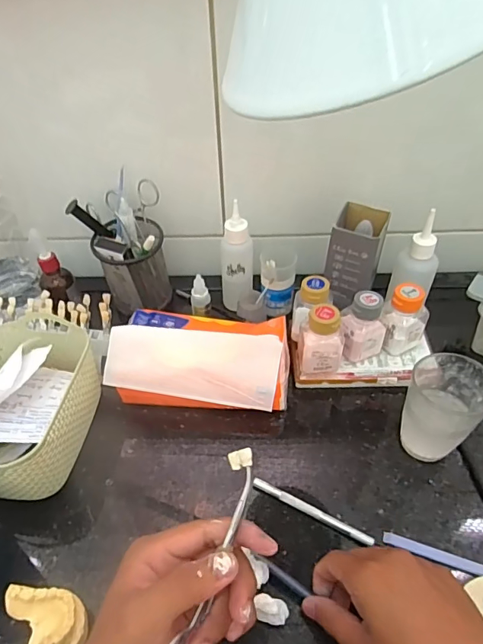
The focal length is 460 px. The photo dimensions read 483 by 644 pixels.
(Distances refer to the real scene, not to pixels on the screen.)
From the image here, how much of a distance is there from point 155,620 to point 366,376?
1.115ft

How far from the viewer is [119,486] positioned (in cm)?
42.3

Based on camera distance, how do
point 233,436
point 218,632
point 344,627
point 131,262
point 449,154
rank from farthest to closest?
point 449,154, point 131,262, point 233,436, point 344,627, point 218,632

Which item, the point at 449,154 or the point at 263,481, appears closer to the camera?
the point at 263,481

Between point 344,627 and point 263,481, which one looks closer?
point 344,627

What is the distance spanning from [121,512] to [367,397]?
10.84 inches

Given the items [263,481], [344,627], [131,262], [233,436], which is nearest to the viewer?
[344,627]

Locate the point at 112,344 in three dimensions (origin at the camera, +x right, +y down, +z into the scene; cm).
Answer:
(-13.2, 2.4, 46.2)

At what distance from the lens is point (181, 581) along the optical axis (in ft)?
0.760

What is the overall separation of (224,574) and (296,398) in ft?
0.892

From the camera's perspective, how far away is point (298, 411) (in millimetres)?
479

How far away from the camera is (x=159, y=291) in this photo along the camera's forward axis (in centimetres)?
62.1

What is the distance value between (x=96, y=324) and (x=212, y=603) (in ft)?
1.122

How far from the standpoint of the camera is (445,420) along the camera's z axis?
378 mm

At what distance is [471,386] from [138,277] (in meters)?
0.390

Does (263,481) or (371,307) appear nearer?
(263,481)

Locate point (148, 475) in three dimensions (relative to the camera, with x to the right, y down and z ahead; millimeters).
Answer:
(-91, 150, 431)

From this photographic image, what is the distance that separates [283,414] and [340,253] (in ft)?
0.637

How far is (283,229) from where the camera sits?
0.670 metres

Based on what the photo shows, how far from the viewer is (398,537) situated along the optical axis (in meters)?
0.380

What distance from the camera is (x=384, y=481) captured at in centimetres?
41.9

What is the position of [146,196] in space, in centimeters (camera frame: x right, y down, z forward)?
(-11.7, -15.2, 58.0)

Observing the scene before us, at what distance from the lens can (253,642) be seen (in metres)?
0.323
